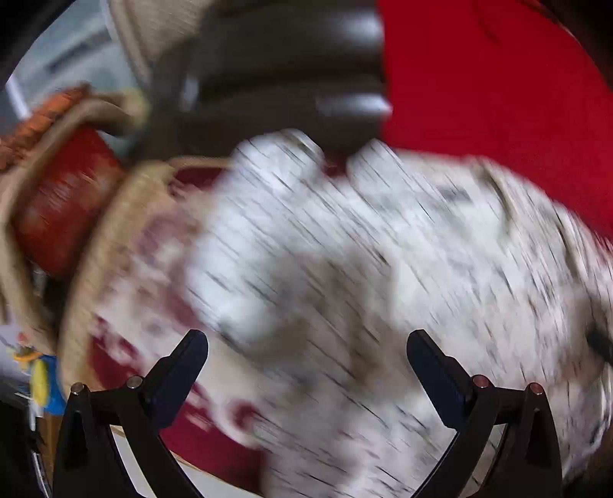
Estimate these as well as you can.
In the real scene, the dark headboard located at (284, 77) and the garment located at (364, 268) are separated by 0.424 m, point to point.
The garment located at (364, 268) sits 0.215 m from the camera.
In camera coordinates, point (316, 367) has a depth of 0.187 m.
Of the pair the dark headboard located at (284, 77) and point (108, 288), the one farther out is the dark headboard located at (284, 77).
